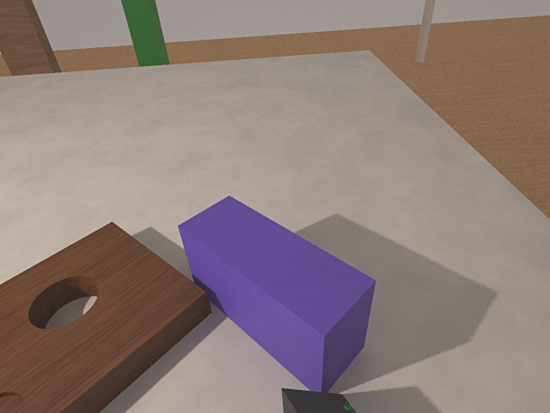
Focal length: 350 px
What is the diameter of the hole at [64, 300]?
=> 4.9 centimetres
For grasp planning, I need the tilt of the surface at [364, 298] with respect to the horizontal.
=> 89°
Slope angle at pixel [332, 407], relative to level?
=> 53°
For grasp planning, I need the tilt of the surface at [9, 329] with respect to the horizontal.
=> 0°
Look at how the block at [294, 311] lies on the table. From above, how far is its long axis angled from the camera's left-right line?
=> 44°
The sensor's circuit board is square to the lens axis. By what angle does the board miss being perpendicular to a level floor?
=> 37°
